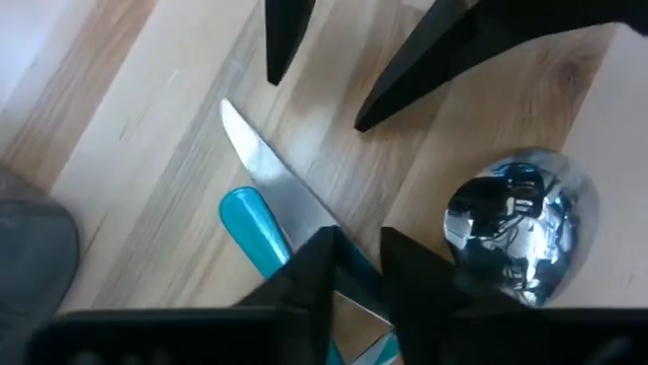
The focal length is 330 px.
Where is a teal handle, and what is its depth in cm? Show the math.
Position in the image: (250, 224)
Opposite edges: (237, 243), (274, 218)
Apparent span = √((274 - 237)² + (243 - 218)²) = 45 px
Physical span ≈ 1.6 cm
Distance from the camera = focal length × physical span / apparent span = 330 × 1.6 / 45 = 11.7 cm
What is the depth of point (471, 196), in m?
0.096
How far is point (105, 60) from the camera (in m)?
0.141
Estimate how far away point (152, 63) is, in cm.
13.7
